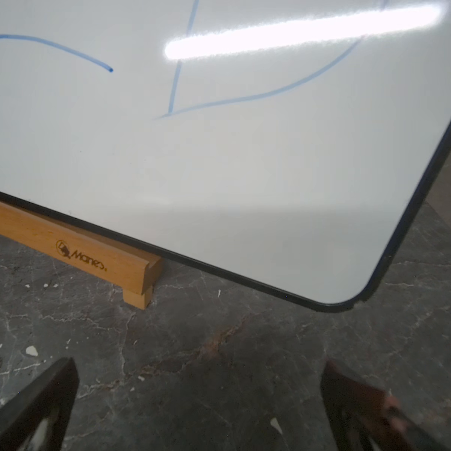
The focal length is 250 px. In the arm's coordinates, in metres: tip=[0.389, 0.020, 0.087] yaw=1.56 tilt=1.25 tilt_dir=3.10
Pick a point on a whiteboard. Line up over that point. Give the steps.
Whiteboard: pixel (249, 155)
Where the gripper would land: (194, 416)
Offset right in the picture ~ 0.021 m
Offset up in the picture ~ 0.088 m
Picture right, in the arm's axes = (cos(yaw), sin(yaw)) = (cos(1.56), sin(1.56)) = (0.011, 1.000)
Picture up, in the arm's axes = (-sin(yaw), cos(yaw)) = (-1.000, 0.011)
Move = offset right * picture right + offset up * picture up = 0.021 * (0.011, 1.000) + 0.088 * (-1.000, 0.011) = (-0.088, 0.022) m
Goal = tip + move = (0.389, 0.020) + (-0.088, 0.022) = (0.301, 0.042) m
Length of the move = sqrt((-0.088)**2 + 0.022**2) = 0.091 m
Lined up before the move (within 0.02 m)? 0.091 >= 0.02, so no
